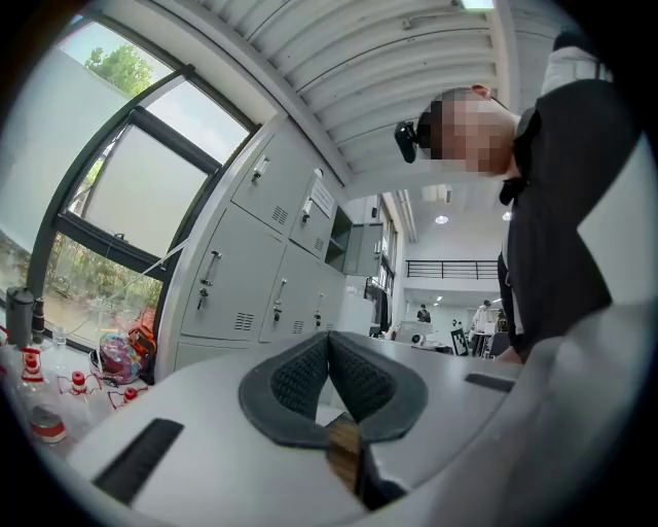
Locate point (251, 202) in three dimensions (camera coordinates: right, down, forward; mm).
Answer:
(-290, -221, 531)

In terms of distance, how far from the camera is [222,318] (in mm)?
445

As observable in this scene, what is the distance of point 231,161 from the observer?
1.016 meters

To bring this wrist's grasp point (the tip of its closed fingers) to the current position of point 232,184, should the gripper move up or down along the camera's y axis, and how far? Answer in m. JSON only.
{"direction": "up", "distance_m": 0.322}

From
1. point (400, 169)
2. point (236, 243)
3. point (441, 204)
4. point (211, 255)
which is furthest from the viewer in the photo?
point (441, 204)

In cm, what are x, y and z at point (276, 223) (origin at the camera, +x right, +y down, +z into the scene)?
(-22.1, -15.7, 63.1)

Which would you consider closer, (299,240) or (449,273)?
(299,240)

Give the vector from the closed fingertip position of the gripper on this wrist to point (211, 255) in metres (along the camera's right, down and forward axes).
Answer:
(-0.376, -0.069, 0.313)

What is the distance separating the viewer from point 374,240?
3.624 ft

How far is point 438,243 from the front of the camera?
5994 mm

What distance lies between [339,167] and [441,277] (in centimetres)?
652.5

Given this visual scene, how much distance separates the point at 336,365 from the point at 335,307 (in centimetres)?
96.2

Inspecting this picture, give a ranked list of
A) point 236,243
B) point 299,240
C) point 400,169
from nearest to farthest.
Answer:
point 236,243 < point 299,240 < point 400,169

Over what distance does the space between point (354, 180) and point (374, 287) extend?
1.810 m

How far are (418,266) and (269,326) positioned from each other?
23.754 ft

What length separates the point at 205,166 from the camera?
87.4 cm

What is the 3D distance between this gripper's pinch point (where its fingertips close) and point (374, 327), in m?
2.622

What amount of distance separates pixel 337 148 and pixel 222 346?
2.132 meters

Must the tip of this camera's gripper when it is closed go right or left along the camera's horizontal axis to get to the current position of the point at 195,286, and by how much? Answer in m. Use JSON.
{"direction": "left", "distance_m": 0.406}

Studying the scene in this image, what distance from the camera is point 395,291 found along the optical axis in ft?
17.927

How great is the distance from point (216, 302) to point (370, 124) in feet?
6.319

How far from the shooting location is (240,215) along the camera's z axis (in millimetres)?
500

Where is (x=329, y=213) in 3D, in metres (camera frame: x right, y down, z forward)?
(0.007, -0.295, 0.945)

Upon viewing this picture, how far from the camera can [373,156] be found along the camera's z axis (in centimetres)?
166.5

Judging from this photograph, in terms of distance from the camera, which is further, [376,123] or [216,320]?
[376,123]

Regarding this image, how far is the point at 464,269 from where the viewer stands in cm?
544.7

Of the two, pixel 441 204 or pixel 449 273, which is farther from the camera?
pixel 449 273
